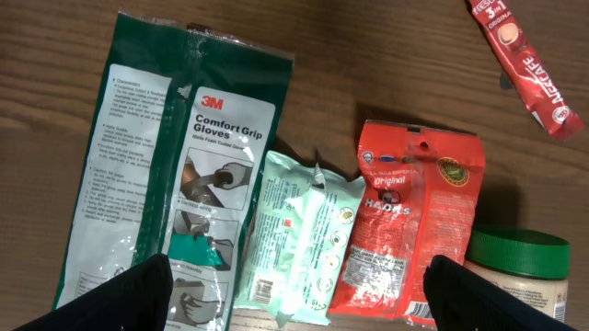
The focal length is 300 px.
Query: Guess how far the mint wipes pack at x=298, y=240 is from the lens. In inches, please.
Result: Around 8.9 inches.
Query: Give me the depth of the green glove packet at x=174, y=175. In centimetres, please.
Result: Around 22.1 centimetres.
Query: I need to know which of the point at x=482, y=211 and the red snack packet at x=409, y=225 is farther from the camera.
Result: The point at x=482, y=211.
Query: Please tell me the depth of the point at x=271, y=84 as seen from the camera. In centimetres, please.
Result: Around 23.7 centimetres.
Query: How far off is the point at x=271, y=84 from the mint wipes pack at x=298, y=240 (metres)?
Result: Around 0.123 metres.
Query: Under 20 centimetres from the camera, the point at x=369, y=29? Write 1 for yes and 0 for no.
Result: 0
